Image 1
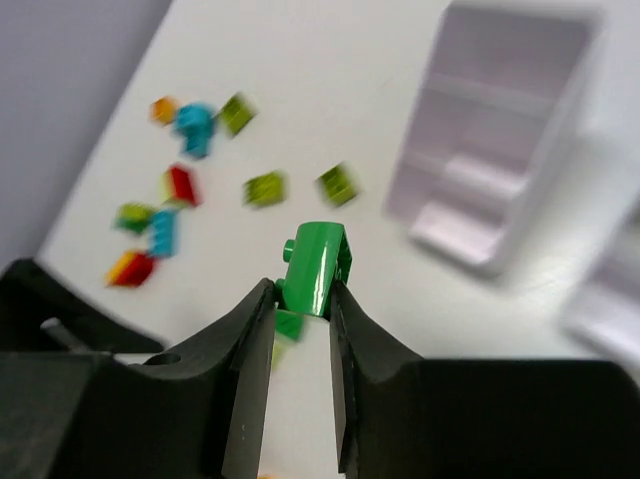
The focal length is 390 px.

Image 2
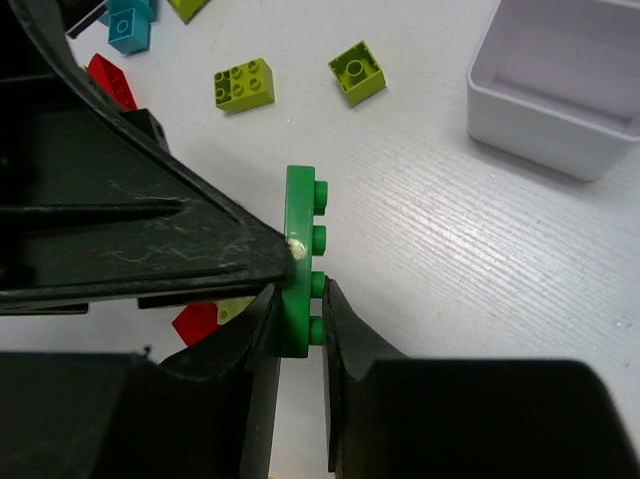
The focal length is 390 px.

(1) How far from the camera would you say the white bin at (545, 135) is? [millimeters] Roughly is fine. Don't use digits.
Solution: two hundred twenty-one millimetres
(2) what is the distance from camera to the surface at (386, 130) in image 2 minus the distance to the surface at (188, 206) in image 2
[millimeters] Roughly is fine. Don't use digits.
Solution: one hundred eighty-six millimetres
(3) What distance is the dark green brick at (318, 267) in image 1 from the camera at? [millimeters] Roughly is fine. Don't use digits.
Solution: one hundred thirty-nine millimetres
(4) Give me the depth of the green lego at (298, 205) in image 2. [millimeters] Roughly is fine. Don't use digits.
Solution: one hundred thirty millimetres
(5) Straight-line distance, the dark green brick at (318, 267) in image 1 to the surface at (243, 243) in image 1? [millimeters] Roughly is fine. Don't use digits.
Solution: three hundred sixty-five millimetres
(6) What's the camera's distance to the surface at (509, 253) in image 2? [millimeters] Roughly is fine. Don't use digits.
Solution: two hundred fifty-nine millimetres
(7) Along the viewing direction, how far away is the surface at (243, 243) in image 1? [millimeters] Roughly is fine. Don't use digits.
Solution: four hundred ninety-one millimetres
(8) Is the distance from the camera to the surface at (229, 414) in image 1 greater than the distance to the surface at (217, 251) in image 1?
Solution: no
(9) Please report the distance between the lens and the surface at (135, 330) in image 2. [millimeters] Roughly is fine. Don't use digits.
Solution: three hundred forty-eight millimetres
